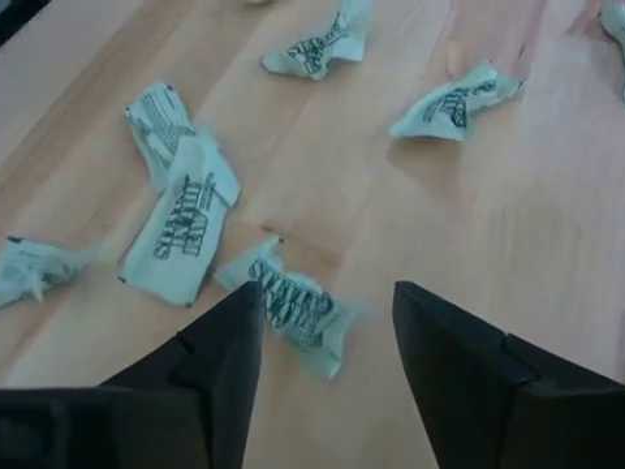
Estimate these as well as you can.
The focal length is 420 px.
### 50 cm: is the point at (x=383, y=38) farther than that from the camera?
no

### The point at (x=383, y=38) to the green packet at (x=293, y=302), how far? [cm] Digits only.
14.3

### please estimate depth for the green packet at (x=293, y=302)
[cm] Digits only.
13.3

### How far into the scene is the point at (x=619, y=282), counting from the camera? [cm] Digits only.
13.7

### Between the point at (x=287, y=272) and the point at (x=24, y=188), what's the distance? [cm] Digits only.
12.8

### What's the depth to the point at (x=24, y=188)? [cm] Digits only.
17.9

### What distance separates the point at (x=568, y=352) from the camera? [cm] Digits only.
12.8

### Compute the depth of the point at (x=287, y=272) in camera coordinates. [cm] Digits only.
13.8

